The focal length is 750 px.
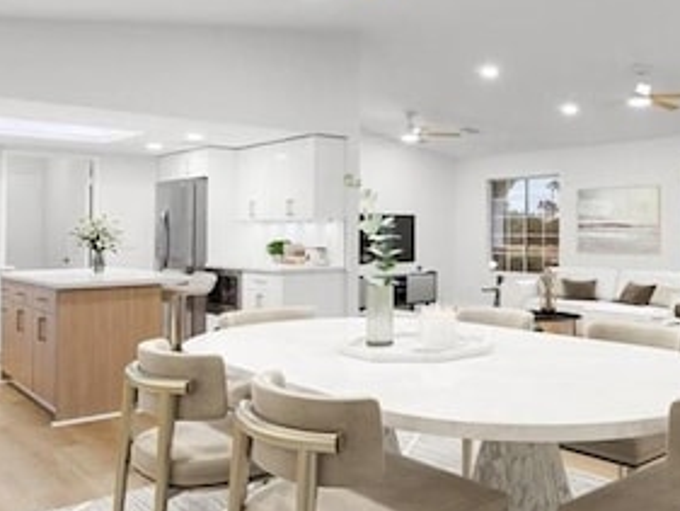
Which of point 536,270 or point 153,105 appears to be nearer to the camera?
point 153,105

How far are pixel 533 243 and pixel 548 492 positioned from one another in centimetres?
843

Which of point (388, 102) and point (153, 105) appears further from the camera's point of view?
point (388, 102)

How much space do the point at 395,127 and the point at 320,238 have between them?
12.0 feet

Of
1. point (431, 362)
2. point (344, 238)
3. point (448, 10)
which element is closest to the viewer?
point (431, 362)

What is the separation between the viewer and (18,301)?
19.9ft

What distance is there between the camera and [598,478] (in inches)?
141

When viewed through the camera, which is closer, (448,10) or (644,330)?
(644,330)

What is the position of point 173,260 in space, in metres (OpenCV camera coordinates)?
(-1.68, 0.04, 8.47)

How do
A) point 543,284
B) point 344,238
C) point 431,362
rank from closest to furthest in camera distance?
1. point 431,362
2. point 344,238
3. point 543,284

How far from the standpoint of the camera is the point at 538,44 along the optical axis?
5.92m

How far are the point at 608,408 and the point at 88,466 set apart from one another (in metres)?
3.21

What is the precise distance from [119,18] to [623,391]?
177 inches

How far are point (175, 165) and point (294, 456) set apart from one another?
278 inches

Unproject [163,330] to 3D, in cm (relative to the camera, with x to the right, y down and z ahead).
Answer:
(-121, 53, 582)

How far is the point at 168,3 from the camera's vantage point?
4954 millimetres

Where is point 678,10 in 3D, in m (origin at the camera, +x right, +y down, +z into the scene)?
(2.34, -1.71, 4.79)

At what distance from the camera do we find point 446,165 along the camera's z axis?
1134 cm

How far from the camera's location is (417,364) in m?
2.39

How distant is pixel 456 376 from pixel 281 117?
4.23 metres

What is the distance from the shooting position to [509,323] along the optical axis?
3.37 meters

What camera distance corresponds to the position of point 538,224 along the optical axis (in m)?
10.3

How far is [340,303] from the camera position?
6.33 m
